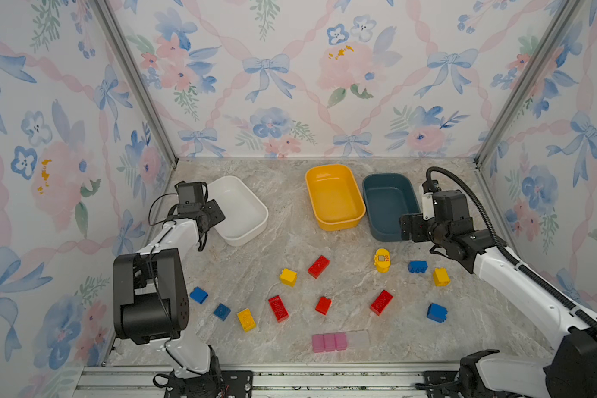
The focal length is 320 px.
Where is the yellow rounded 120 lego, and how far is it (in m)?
(382, 255), 0.946 m
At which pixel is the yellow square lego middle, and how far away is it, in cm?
(287, 277), 90.9 cm
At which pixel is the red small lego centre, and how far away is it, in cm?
(324, 303), 88.1 cm
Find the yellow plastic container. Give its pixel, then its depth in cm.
(337, 201), 109.2 cm
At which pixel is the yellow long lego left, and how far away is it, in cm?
(245, 315), 84.8 cm
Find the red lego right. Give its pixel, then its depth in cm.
(384, 296), 88.0 cm
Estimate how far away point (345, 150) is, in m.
1.248
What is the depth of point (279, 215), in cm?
107.4
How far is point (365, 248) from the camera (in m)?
0.996
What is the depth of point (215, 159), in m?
1.235
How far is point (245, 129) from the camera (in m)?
1.163
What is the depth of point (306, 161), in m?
1.228
